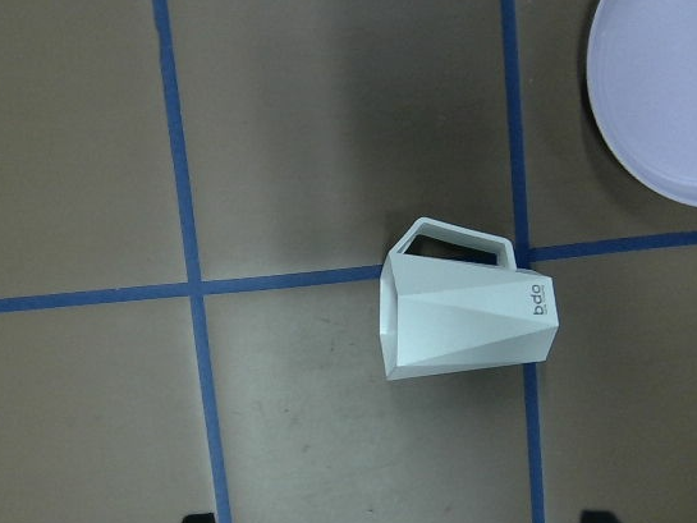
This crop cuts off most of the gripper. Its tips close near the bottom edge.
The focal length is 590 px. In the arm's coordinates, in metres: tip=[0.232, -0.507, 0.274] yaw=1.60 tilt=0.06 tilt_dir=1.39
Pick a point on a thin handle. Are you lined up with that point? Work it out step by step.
Thin handle: at (432, 228)
Going straight down, the gripper lands at: (350, 339)
Gap right in the image ~ 0.058 m
Gap up in the image ~ 0.082 m
Image right, in the arm's axes = (cos(yaw), sin(yaw)) = (cos(1.60), sin(1.60)) = (-0.029, 1.000)
Image up, in the arm's axes = (-sin(yaw), cos(yaw)) = (-1.000, -0.029)
Move = gap right * image right + gap up * image up = 0.058 * (-0.029, 1.000) + 0.082 * (-1.000, -0.029) = (-0.084, 0.056) m
Target = tip + move = (0.232, -0.507) + (-0.084, 0.056) = (0.148, -0.451) m
Length of the move = sqrt((-0.084)**2 + 0.056**2) = 0.101 m
Lined up (within 0.02 m)? 0.101 >= 0.02, so no
